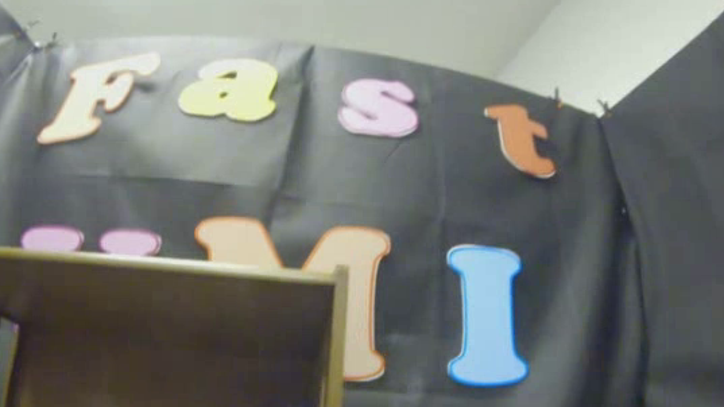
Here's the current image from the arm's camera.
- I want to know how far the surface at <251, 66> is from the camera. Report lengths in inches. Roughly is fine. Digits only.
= 43
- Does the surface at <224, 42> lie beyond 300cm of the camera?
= nope
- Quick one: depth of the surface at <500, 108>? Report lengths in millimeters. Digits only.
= 1195
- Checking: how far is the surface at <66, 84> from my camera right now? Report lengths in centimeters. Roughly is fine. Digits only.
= 99
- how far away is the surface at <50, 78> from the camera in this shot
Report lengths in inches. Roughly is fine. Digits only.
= 39
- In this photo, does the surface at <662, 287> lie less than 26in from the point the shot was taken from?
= nope
